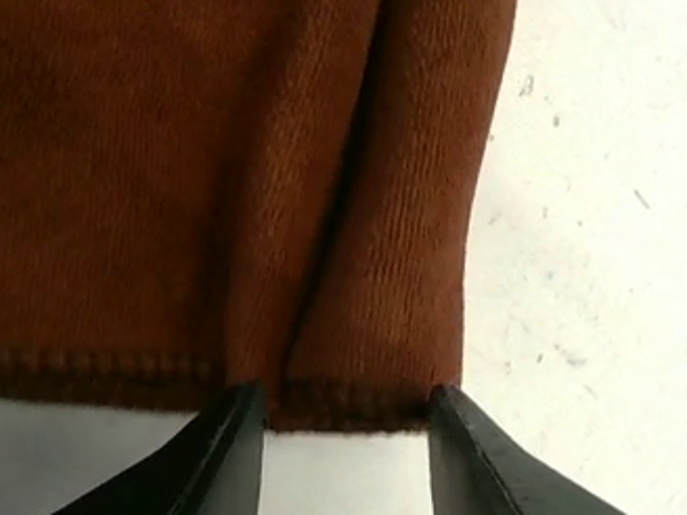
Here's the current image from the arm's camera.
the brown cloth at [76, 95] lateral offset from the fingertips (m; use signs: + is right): -0.05
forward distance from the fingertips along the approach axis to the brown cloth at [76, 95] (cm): 4
